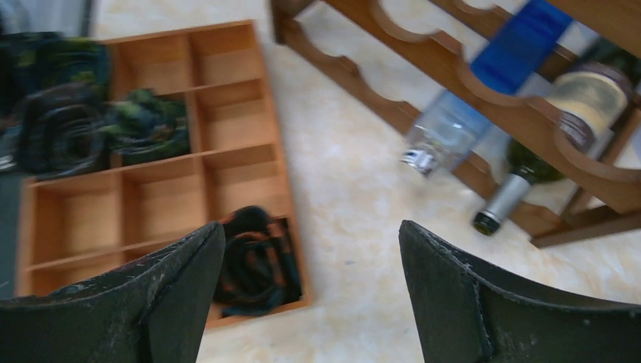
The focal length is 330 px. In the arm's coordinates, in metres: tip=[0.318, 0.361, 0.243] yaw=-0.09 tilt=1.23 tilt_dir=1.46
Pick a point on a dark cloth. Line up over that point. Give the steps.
Dark cloth: at (259, 283)
Going straight down, the gripper lands at: (304, 269)
Gap right in the picture ≈ -0.041 m
Gap up in the picture ≈ -0.013 m
Picture right, in the arm's axes = (cos(yaw), sin(yaw)) = (cos(-0.09), sin(-0.09)) = (0.996, -0.090)
Picture up, in the arm's axes = (-sin(yaw), cos(yaw)) = (0.090, 0.996)
Move = gap right × picture right + gap up × picture up = -0.041 × (0.996, -0.090) + (-0.013) × (0.090, 0.996) = (-0.042, -0.009) m
Target = tip + move = (0.318, 0.361) + (-0.042, -0.009) = (0.276, 0.352) m
Length of the move = √((-0.042)² + (-0.009)²) = 0.043 m
Lined up before the move (within 0.02 m)? 0.043 ≥ 0.02, so no
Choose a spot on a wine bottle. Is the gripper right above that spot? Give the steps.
Wine bottle: at (593, 90)
Going straight down, the gripper lands at: (304, 269)
Gap right in the picture ≈ 0.301 m
Gap up in the picture ≈ 0.181 m
Picture right, in the arm's axes = (cos(yaw), sin(yaw)) = (cos(-0.09), sin(-0.09)) = (0.996, -0.090)
Picture up, in the arm's axes = (-sin(yaw), cos(yaw)) = (0.090, 0.996)
Move = gap right × picture right + gap up × picture up = 0.301 × (0.996, -0.090) + 0.181 × (0.090, 0.996) = (0.316, 0.153) m
Target = tip + move = (0.318, 0.361) + (0.316, 0.153) = (0.634, 0.514) m
Length of the move = √(0.316² + 0.153²) = 0.351 m
Lined up (within 0.02 m)? 0.351 ≥ 0.02, so no
